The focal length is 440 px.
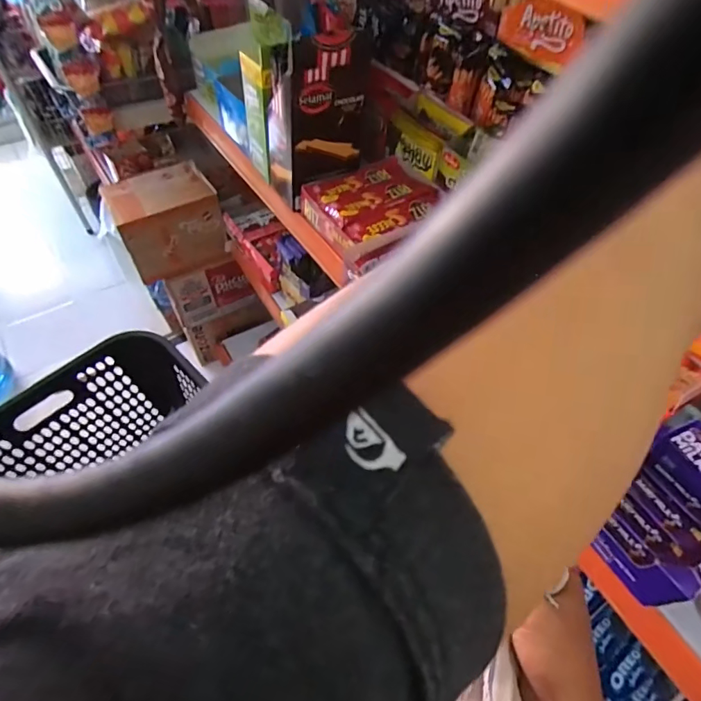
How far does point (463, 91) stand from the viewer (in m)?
0.65

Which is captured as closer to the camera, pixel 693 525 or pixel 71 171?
pixel 693 525

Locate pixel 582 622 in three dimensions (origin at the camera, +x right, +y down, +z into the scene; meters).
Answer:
(0.151, 0.177, 0.285)

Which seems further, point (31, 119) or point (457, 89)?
point (31, 119)

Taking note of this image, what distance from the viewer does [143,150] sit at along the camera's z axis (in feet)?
4.54

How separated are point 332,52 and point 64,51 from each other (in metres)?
0.75

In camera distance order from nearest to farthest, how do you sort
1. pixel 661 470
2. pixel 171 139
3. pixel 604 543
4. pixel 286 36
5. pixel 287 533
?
1. pixel 287 533
2. pixel 604 543
3. pixel 661 470
4. pixel 286 36
5. pixel 171 139

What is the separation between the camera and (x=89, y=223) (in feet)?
7.51

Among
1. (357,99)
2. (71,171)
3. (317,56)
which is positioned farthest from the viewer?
(71,171)

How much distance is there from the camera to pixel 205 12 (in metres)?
1.05

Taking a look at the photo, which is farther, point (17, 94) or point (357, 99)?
point (17, 94)

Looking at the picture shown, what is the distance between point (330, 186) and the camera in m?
0.65

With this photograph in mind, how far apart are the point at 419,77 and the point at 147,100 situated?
33.37 inches

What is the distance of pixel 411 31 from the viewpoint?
68.6cm

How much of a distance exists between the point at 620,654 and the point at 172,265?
1.30 metres

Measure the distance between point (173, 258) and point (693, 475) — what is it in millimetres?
1225

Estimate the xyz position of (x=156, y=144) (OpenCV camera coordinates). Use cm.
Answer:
(-64.2, -68.1, 145.2)

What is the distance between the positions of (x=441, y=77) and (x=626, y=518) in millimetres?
628

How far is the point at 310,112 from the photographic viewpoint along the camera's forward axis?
0.58 metres

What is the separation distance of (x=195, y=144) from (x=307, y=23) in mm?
854

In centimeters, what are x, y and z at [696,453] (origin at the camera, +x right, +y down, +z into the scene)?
(32.9, 9.8, 41.7)

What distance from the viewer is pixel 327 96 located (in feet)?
1.88

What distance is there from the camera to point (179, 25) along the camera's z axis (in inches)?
41.94
